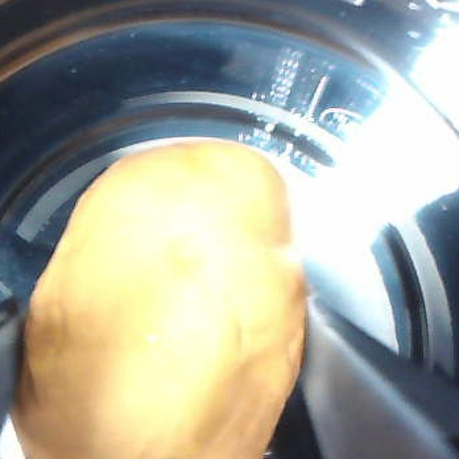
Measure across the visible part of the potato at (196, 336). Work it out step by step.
Real size ≈ 5.5 cm
Endpoints: (30, 311), (301, 353)
Size in pixels = √((301 - 30)² + (353 - 311)²) = 274 px
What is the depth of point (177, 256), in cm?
11.1
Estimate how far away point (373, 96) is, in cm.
16.7
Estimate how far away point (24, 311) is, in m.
0.122
